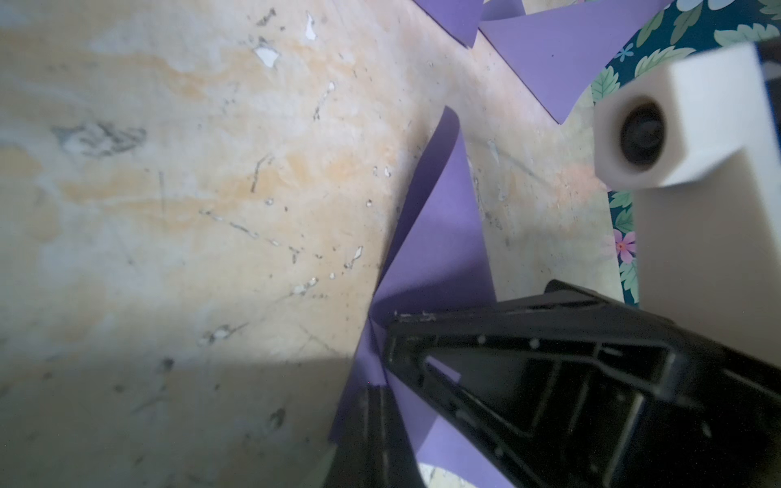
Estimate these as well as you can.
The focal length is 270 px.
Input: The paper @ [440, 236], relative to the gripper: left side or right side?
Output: right
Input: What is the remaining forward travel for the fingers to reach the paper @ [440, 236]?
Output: about 4.1 centimetres
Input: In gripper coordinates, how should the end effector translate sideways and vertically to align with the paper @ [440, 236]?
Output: right: 2.5 centimetres, then up: 3.9 centimetres
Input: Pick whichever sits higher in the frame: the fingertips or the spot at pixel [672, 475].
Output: the fingertips
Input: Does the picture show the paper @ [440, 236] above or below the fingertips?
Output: above
